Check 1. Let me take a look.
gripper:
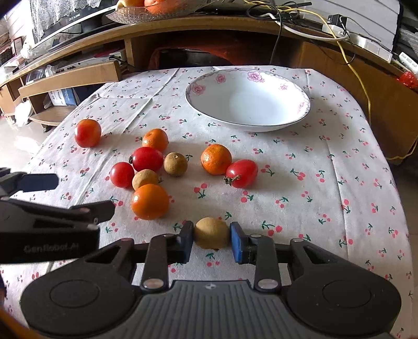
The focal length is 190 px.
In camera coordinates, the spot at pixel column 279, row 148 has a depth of 233mm.
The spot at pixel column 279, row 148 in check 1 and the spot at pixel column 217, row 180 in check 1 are 92mm apart.
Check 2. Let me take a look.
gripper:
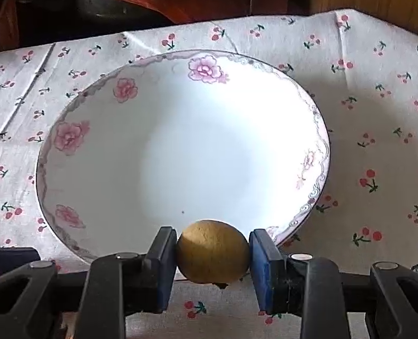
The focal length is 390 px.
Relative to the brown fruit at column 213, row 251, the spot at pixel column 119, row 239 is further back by 93mm.
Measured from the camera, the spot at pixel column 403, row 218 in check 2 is 226mm away.
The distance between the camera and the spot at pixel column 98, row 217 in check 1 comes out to 132mm.
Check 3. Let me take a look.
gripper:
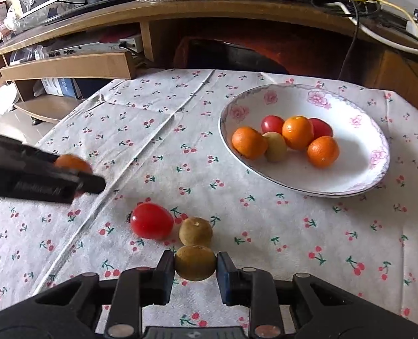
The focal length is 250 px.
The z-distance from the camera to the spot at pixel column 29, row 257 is 191mm.
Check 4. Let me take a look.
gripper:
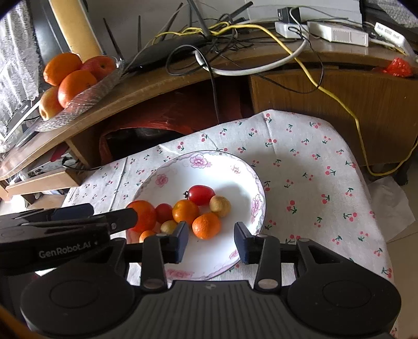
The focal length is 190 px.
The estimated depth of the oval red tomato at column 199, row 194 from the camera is 244mm.
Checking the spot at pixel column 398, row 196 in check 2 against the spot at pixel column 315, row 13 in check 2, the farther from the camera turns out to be the spot at pixel column 315, row 13 in check 2.
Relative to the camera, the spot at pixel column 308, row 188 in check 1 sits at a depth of 194mm.
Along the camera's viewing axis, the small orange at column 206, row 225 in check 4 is 211mm out.
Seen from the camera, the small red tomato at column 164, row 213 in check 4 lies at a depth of 245mm.
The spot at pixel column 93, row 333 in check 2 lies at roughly 64mm from the camera.
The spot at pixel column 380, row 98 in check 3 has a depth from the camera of 300mm.
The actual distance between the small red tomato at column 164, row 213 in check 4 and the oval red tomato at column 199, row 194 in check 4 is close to 53mm.
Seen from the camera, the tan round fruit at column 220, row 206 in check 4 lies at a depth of 226mm.
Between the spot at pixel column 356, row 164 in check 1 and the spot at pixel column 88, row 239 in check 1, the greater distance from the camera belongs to the spot at pixel column 356, row 164 in check 1.
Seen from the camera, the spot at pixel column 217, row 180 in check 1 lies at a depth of 206mm.
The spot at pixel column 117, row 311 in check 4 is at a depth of 40mm.
